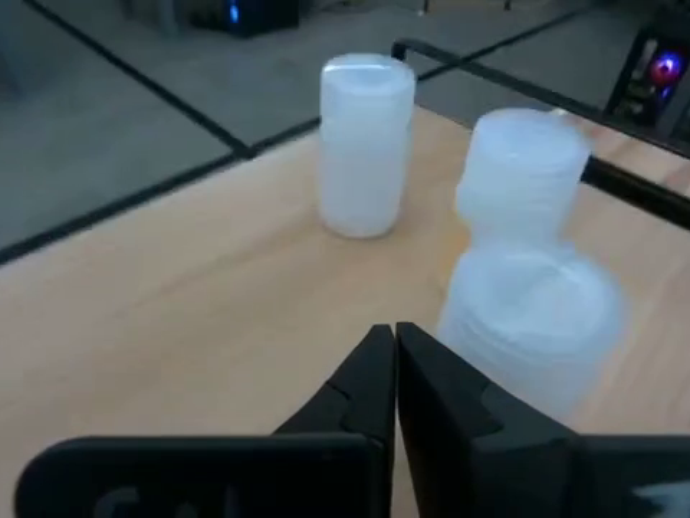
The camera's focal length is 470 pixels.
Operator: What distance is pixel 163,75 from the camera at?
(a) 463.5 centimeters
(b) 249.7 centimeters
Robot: (b) 249.7 centimeters
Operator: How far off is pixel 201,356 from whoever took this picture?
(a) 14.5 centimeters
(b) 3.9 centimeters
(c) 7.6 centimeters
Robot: (a) 14.5 centimeters
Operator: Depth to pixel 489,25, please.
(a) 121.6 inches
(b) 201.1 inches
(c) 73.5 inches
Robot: (a) 121.6 inches
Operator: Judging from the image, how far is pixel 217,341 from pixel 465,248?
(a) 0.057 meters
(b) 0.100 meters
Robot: (b) 0.100 meters
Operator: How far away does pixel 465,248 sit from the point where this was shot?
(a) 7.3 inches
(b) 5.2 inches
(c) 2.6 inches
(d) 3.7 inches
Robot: (a) 7.3 inches
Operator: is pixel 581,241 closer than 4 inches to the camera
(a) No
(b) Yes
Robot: (a) No
